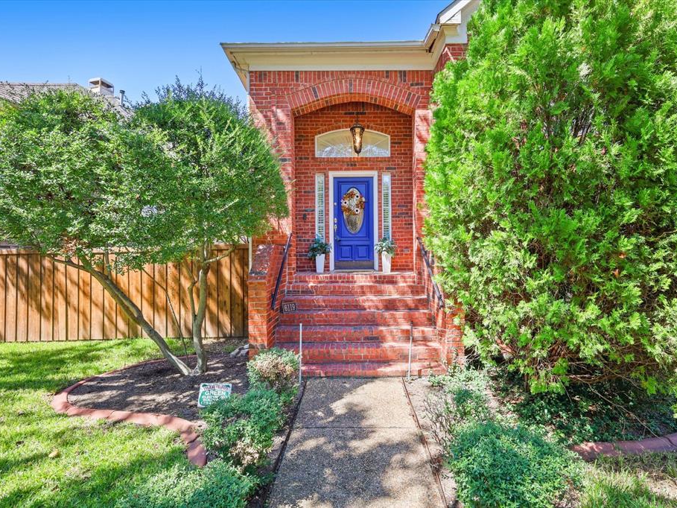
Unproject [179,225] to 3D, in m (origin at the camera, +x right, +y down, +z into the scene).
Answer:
(-1.73, -0.31, 3.84)

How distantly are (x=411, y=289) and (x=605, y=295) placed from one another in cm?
338

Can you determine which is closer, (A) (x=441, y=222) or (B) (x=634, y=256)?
(B) (x=634, y=256)

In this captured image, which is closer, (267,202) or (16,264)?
(267,202)

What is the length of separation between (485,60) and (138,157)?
356 cm

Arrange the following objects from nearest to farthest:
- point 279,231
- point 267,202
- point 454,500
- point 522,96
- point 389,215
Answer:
point 454,500, point 522,96, point 267,202, point 279,231, point 389,215

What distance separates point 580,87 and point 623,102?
0.33 metres

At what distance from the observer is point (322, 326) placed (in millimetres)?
5245

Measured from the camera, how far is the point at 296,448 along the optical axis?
9.58 ft

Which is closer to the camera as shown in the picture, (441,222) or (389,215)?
(441,222)

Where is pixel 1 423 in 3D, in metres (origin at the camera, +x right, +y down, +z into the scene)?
(-3.22, 1.62, 3.44)

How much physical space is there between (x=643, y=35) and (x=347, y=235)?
5705mm

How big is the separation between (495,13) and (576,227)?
8.19 ft

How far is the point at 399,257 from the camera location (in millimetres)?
7312

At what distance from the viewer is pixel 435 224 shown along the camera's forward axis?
3.59m

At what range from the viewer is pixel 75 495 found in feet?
7.79

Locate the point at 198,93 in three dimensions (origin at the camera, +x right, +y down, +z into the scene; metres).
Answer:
(-1.75, -2.01, 4.40)

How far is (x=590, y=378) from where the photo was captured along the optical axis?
10.0ft

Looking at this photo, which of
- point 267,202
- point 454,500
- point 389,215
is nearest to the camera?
point 454,500

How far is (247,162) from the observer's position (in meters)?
4.25

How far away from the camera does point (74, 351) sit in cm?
573

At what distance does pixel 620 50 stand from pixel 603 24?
0.23 meters

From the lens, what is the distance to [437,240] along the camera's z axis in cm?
355
